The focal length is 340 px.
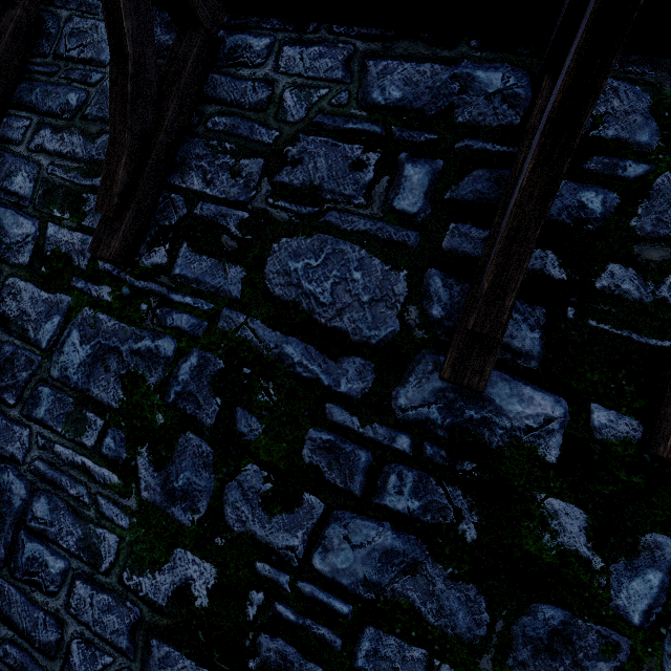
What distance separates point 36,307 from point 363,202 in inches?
92.2

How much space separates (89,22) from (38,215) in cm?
156

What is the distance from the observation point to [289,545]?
1.74 meters

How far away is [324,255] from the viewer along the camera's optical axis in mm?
1908

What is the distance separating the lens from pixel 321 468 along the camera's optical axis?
5.77ft

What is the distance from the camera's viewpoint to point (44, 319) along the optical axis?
2.30m

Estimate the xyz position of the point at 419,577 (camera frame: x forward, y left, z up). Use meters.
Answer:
(1.59, -0.40, -1.15)

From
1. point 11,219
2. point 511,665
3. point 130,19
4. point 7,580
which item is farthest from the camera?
point 11,219

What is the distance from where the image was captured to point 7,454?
2217 mm

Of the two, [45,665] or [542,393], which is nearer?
[542,393]

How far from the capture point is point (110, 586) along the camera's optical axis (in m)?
1.93

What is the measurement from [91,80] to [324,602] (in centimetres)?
376

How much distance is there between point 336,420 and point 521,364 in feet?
3.15

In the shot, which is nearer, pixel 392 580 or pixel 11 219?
pixel 392 580

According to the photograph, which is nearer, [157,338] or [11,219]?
[157,338]

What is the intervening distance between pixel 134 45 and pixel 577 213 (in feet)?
8.07

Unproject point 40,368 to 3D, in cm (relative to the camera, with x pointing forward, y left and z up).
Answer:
(225, 198, -22)

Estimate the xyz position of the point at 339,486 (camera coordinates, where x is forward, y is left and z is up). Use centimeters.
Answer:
(173, -2, -78)

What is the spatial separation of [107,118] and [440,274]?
2595mm

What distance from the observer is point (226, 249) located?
205cm

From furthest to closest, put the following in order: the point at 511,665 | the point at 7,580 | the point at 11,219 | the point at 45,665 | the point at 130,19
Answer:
1. the point at 11,219
2. the point at 7,580
3. the point at 45,665
4. the point at 130,19
5. the point at 511,665

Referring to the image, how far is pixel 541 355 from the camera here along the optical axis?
160 cm

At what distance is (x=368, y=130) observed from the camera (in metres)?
1.95
